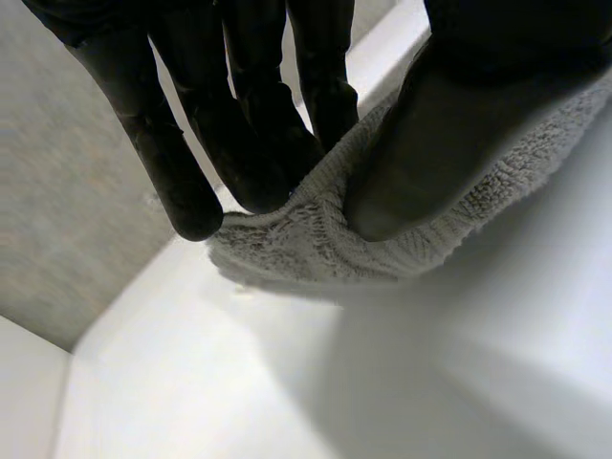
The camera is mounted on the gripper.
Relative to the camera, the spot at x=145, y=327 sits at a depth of 0.476 meters.
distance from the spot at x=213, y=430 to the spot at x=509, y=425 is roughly 0.194 meters
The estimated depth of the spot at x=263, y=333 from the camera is 0.305 meters.
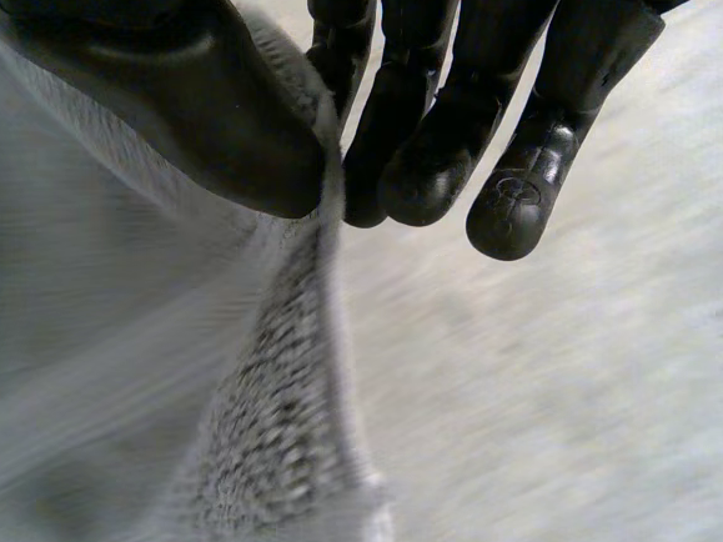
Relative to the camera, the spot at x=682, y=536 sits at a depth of 0.307 meters.
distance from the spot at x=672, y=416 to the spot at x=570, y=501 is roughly 0.082 meters
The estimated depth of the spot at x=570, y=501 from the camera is 0.300 meters.
